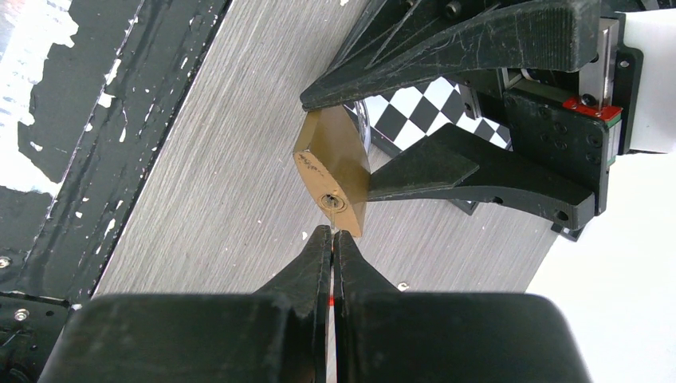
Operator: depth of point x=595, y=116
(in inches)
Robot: approx. 5 inches
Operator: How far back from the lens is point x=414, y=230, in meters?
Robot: approx. 0.52 meters
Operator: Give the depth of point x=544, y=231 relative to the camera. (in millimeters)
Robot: approx. 666 millimeters
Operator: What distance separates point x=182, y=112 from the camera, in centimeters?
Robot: approx. 35 centimeters
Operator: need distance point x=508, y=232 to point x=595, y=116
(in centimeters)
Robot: approx. 54 centimeters
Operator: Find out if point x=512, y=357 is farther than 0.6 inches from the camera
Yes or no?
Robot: yes
